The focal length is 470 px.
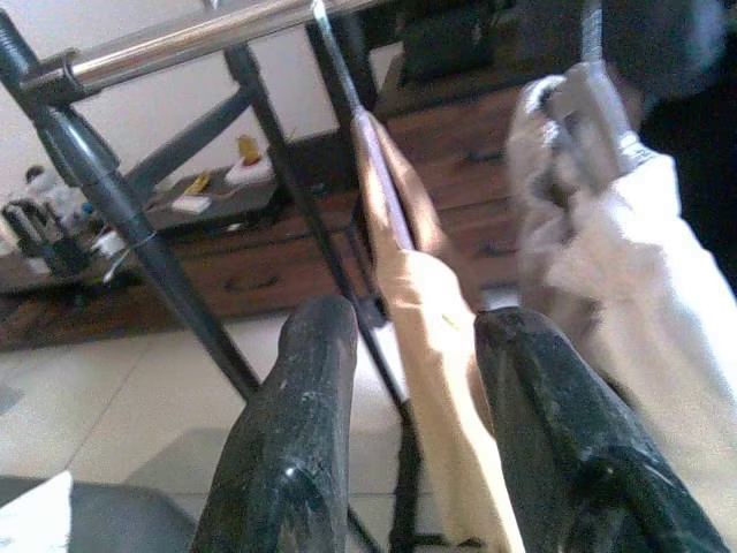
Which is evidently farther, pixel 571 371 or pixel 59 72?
pixel 59 72

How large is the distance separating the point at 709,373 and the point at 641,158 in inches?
3.88

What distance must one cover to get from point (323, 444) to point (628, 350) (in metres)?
0.19

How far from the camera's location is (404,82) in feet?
2.95

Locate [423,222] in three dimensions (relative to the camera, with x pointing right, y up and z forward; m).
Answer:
(0.037, 0.036, 0.325)

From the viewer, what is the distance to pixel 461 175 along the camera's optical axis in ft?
2.82

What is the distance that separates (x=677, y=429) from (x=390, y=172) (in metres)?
0.20

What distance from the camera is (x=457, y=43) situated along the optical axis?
83.9 cm

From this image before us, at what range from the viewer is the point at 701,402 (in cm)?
18.0

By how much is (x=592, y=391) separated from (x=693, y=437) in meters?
0.17

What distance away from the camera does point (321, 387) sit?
0.07 m

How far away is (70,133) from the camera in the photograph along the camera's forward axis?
0.967 feet

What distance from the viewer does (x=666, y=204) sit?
19.6 cm

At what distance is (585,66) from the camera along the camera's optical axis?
9.46 inches

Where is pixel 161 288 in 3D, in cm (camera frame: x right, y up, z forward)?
(-16.2, -1.0, 36.4)

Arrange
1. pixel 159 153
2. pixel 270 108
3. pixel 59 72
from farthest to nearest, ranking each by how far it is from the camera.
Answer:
pixel 270 108 → pixel 159 153 → pixel 59 72

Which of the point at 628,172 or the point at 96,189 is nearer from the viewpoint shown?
the point at 628,172
